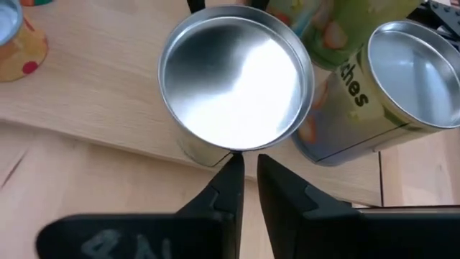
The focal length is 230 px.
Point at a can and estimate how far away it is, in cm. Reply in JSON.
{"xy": [233, 91], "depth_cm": 10.2}
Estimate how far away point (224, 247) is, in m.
0.042
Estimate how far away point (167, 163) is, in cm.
22.2
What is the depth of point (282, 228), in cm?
7.3
